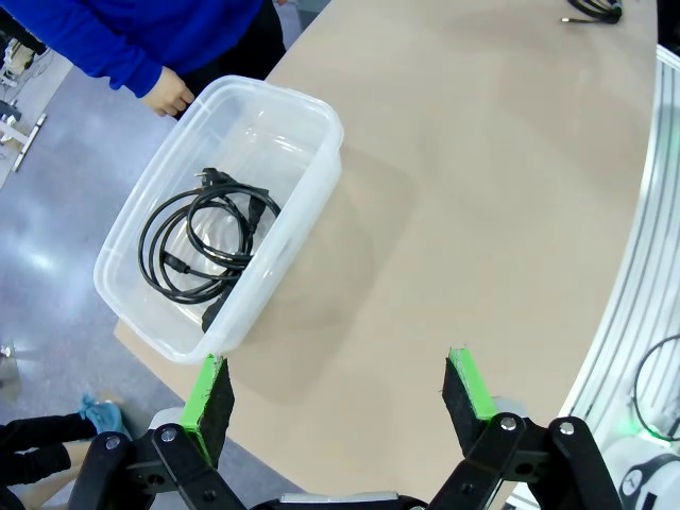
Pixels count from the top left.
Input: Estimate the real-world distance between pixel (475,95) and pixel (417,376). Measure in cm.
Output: 39.5
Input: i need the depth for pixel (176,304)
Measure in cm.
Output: 50.2
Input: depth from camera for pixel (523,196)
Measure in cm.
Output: 45.1
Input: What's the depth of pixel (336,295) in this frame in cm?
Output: 47.1
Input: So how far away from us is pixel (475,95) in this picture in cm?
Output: 49.8
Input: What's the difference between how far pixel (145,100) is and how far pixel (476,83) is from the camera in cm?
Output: 17.1
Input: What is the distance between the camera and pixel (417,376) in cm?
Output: 42.7
